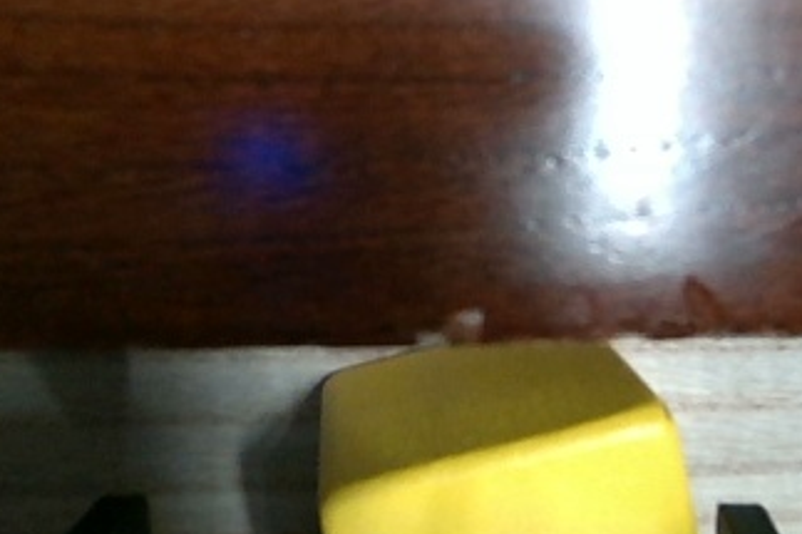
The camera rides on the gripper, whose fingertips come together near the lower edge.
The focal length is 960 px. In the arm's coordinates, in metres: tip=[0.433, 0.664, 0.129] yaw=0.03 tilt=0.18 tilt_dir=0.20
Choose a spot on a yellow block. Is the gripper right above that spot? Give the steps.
Yellow block: at (507, 502)
Where the gripper would land: (442, 527)
Offset right in the picture ≈ 0.004 m
Offset up in the picture ≈ 0.021 m
Picture right, in the arm's axes = (cos(yaw), sin(yaw)) = (cos(0.03), sin(0.03)) = (1.000, 0.030)
Picture up, in the arm's axes = (-sin(yaw), cos(yaw)) = (-0.030, 1.000)
Move = offset right × picture right + offset up × picture up = 0.004 × (1.000, 0.030) + 0.021 × (-0.030, 1.000) = (0.003, 0.021) m
Goal = tip + move = (0.433, 0.664) + (0.003, 0.021) = (0.436, 0.685) m
Distance to move = √(0.003² + 0.021²) = 0.021 m
Lined up (within 0.02 m)? 0.021 ≥ 0.02, so no
